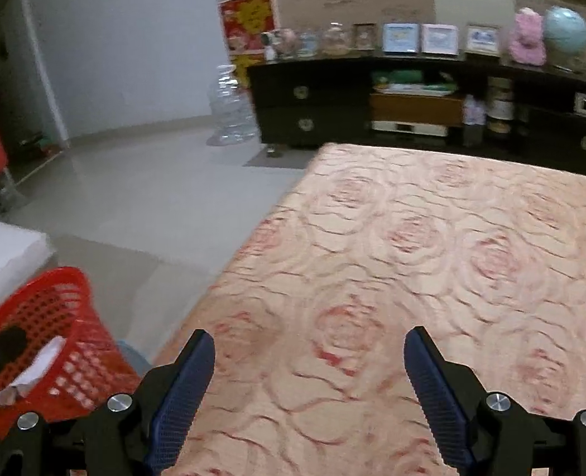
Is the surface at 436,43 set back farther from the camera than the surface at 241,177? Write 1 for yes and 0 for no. 0
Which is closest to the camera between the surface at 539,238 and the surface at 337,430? surface at 337,430
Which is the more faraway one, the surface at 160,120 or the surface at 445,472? surface at 160,120
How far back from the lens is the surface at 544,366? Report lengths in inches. 7.9
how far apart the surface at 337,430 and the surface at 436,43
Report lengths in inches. 49.0
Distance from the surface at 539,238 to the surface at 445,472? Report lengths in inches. 10.9
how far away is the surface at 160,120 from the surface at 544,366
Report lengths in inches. 103.9
